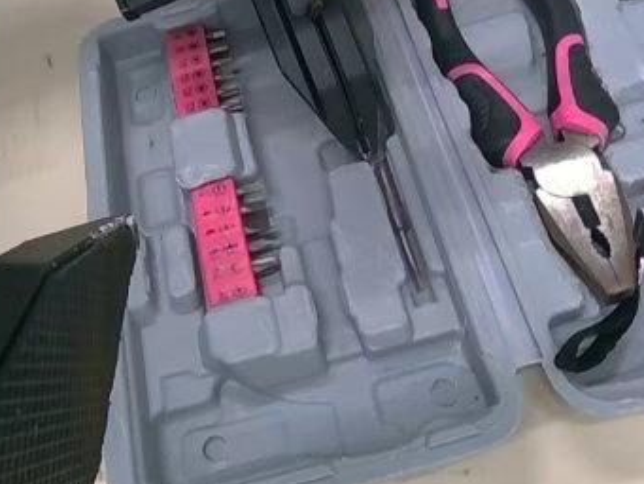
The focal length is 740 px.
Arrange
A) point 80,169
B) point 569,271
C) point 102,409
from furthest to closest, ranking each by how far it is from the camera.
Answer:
point 80,169, point 569,271, point 102,409

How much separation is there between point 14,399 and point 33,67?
30.4cm

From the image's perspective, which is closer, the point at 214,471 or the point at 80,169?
the point at 214,471

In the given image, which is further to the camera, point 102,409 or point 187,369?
point 187,369

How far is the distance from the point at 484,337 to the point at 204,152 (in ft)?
0.374

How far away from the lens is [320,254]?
0.254m

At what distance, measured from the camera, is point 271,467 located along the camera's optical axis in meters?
0.228

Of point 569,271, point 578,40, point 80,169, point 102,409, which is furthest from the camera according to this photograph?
point 80,169

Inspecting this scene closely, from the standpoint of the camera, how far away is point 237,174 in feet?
0.849

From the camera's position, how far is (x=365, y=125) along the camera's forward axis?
25.0cm

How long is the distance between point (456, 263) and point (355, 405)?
5.3 centimetres

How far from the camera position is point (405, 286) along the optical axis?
9.30 inches

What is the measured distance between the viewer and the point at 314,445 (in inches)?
9.10

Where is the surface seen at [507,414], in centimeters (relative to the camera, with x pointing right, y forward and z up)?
(5.1, 21.1, -4.7)

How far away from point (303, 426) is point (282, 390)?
13 mm

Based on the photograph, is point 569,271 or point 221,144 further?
point 221,144

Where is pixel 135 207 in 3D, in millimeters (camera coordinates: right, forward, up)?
(-70, 277, 13)

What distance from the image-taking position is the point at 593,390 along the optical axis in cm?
22.1

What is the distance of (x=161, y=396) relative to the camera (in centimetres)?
23.8

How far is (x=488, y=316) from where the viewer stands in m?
0.224

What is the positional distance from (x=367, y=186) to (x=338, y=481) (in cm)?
9.4

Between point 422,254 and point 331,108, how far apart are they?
5.8 centimetres

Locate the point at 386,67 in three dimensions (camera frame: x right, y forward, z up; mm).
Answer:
(23, 271, 64)
